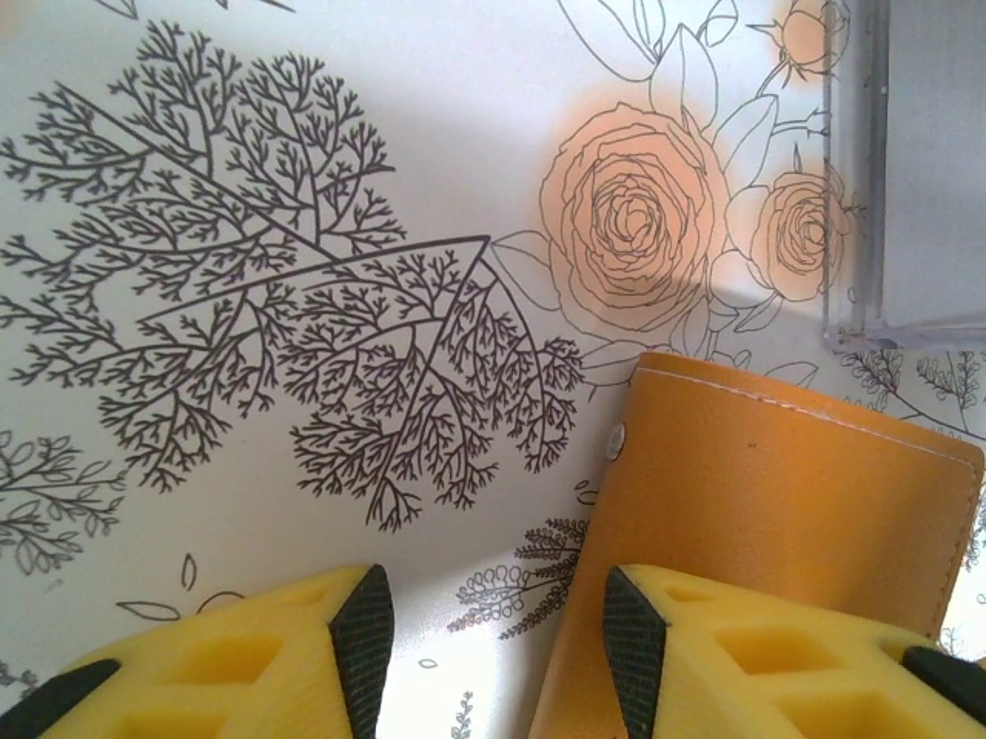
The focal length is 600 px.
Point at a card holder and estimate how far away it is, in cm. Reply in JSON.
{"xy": [786, 493], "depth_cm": 8.9}
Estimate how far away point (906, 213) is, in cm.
11.7
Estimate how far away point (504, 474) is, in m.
0.101
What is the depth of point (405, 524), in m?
0.095
